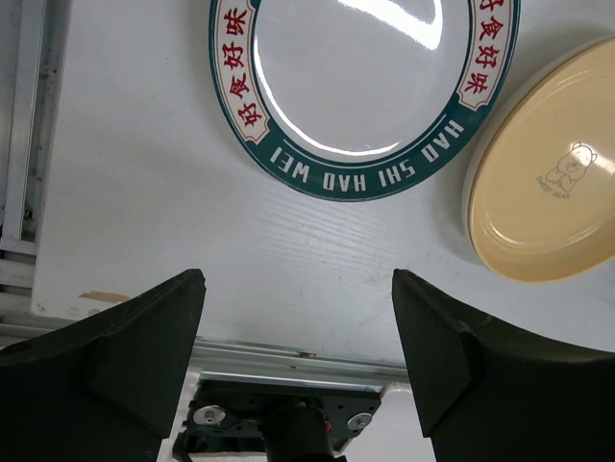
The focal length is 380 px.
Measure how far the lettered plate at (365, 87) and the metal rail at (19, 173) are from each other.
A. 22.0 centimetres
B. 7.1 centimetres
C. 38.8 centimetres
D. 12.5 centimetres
A. 22.0 centimetres
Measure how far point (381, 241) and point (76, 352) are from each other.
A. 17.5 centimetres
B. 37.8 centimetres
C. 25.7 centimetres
C. 25.7 centimetres
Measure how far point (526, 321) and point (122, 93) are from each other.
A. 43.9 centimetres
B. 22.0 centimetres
A. 43.9 centimetres
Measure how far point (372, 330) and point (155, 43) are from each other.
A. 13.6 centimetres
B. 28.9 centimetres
B. 28.9 centimetres
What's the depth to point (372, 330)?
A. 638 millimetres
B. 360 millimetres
B. 360 millimetres
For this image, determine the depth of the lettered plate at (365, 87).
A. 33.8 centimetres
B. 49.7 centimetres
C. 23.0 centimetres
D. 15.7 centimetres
C. 23.0 centimetres
